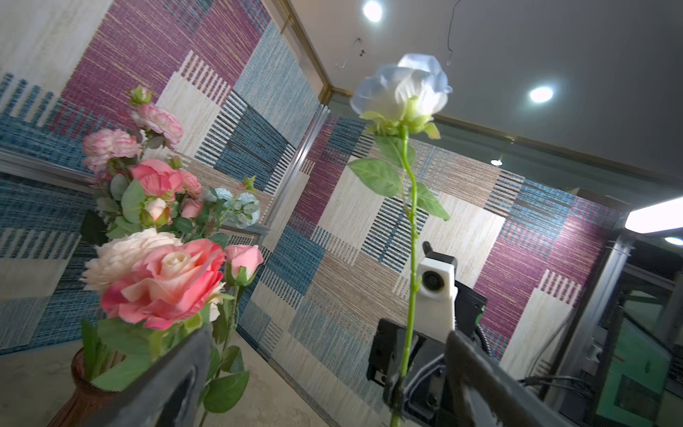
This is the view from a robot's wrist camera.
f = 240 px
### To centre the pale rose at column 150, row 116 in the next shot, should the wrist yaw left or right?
left

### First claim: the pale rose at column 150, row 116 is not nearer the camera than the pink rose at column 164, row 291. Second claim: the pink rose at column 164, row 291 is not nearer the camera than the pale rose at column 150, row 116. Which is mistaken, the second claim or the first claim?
the second claim

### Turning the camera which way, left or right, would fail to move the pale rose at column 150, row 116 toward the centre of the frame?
right

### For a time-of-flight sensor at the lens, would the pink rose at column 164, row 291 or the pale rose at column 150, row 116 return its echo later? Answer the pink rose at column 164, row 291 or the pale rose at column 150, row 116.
the pale rose

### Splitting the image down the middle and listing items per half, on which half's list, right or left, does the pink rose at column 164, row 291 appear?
left

